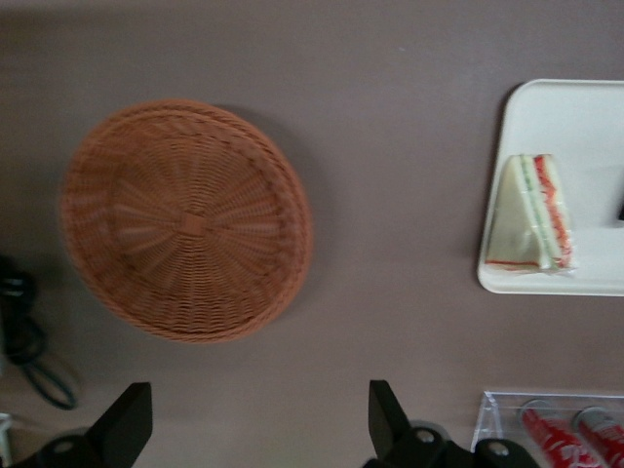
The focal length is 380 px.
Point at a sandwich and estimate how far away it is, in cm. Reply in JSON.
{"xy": [535, 214], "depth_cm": 39.9}
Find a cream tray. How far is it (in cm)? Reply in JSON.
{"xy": [585, 116], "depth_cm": 43.6}
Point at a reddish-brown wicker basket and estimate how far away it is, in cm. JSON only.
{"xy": [186, 219], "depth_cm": 46.9}
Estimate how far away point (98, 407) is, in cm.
58.6
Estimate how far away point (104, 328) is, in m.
0.539
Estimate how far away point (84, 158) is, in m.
0.412
